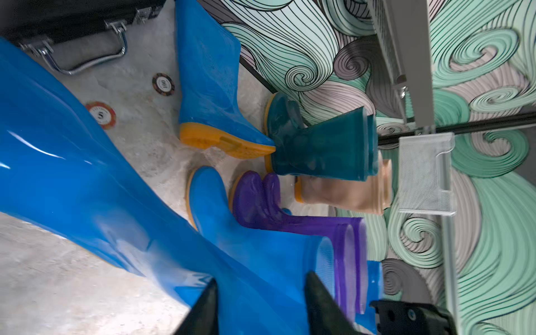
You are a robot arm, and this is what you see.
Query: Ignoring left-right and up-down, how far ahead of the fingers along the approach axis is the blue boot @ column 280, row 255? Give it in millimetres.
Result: 117
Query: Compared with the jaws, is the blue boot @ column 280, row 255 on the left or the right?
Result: right
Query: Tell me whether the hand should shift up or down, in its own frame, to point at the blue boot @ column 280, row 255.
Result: down
